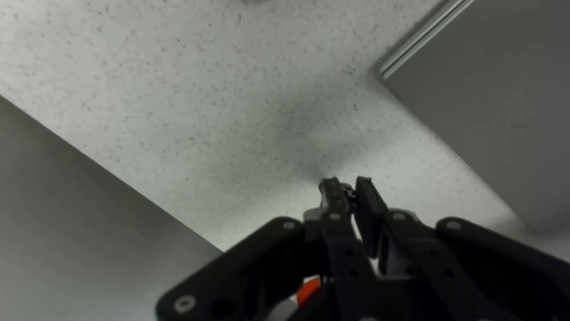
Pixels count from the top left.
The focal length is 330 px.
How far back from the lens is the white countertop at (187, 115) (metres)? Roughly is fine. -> ~0.22 metres
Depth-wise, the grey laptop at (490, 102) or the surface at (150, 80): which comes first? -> The surface at (150, 80)
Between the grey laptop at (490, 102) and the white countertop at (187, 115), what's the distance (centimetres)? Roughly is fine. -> ~22 centimetres
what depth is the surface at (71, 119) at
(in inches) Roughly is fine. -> ~8 inches
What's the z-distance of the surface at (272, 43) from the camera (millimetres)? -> ~194 millimetres
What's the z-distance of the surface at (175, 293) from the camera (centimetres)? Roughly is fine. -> ~9 centimetres
